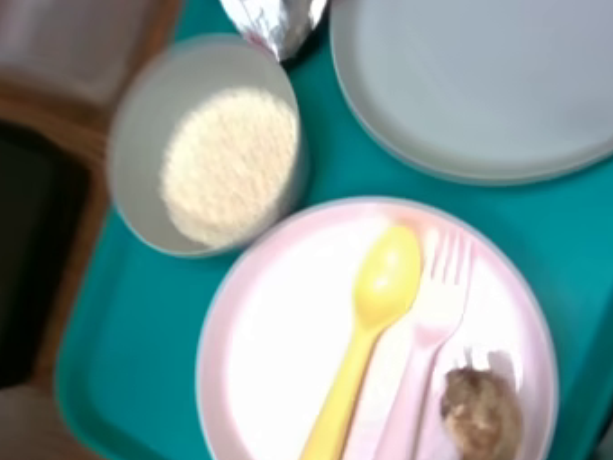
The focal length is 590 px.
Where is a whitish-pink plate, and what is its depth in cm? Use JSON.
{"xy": [280, 318], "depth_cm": 33.4}
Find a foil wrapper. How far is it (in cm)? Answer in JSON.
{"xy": [273, 29], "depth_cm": 32.8}
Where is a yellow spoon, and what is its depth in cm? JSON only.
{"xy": [392, 264], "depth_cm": 30.1}
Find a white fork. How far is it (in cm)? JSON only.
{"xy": [440, 303], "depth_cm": 29.5}
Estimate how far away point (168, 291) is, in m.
0.37
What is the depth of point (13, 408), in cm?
42.4
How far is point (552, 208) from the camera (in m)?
0.28
